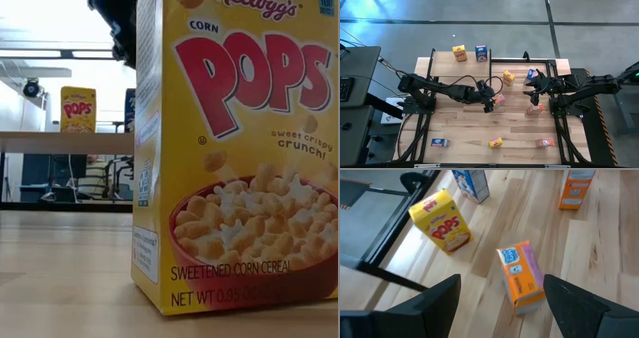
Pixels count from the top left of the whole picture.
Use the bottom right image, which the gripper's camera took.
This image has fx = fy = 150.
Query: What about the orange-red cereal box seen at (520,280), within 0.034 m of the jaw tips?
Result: no
